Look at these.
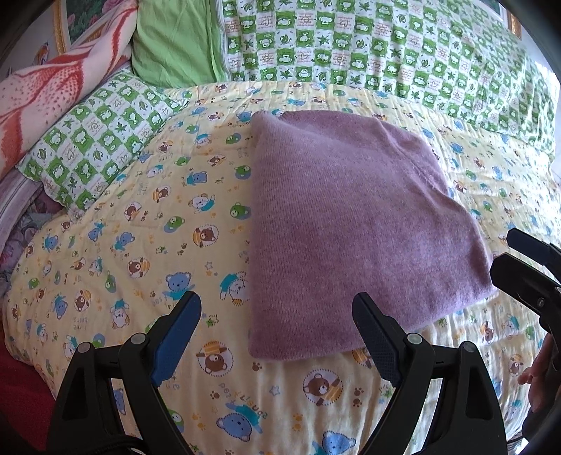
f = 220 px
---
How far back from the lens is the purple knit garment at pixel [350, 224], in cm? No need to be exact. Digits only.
16
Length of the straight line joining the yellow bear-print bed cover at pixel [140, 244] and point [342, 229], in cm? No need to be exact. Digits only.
23
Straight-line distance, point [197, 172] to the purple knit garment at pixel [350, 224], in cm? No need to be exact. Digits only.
24
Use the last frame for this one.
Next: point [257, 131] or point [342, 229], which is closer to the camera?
point [342, 229]
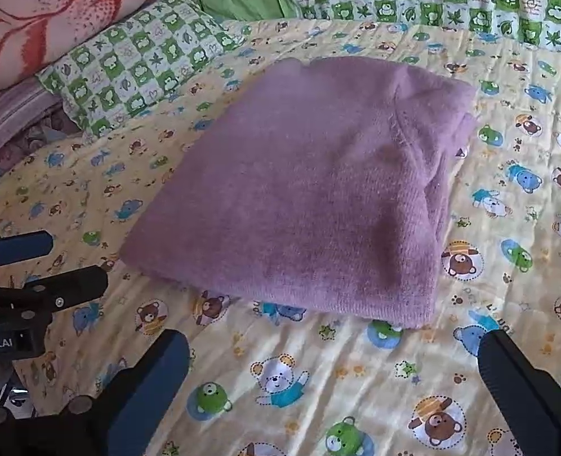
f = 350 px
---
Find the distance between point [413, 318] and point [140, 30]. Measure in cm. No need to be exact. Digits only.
65
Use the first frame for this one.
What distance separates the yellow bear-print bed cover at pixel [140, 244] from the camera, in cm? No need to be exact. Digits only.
23
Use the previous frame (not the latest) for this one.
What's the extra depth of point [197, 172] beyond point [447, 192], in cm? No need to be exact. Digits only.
11
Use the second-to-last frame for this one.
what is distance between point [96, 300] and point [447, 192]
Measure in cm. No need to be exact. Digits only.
43
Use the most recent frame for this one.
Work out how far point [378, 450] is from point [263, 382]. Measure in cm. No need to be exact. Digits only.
8
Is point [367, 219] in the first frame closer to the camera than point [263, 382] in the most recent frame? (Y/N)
Y.
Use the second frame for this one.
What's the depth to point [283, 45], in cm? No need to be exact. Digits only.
52
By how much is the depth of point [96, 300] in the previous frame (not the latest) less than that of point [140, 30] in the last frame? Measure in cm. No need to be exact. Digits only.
35
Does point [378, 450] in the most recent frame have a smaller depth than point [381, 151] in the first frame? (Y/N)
Y.
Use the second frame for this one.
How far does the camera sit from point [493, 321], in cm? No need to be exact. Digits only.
18
